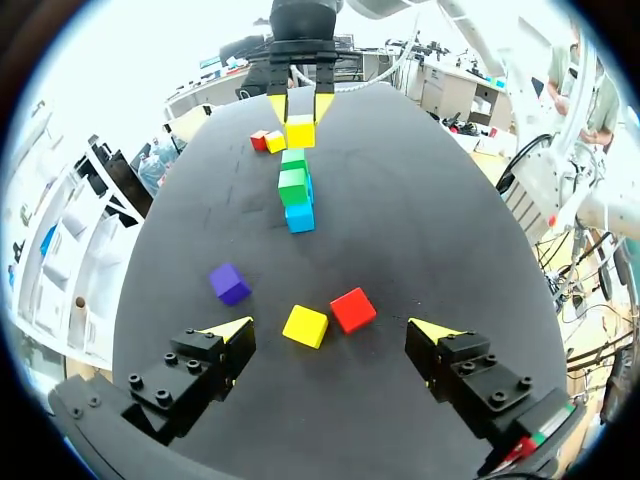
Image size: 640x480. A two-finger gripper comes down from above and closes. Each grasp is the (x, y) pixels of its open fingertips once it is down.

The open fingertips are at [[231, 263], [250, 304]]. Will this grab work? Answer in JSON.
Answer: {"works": true}

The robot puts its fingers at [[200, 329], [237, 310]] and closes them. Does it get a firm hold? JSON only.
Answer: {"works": false, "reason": "slips"}

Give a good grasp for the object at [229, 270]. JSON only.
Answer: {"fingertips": [[215, 299], [252, 274]]}

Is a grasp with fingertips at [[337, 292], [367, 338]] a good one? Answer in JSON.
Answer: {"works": true}

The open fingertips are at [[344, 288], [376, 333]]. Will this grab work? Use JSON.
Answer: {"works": true}

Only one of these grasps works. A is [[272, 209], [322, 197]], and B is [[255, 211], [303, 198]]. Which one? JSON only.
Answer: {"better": "A", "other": "finger_hits_object"}

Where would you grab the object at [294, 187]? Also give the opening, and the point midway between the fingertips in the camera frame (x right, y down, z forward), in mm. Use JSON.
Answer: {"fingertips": [[275, 205], [318, 197]], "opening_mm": 53, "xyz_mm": [-39, -51, 246]}

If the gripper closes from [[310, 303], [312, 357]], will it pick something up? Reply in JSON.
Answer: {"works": true}

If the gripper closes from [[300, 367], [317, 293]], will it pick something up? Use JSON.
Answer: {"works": true}

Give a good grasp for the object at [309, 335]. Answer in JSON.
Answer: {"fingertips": [[283, 319], [335, 339]]}

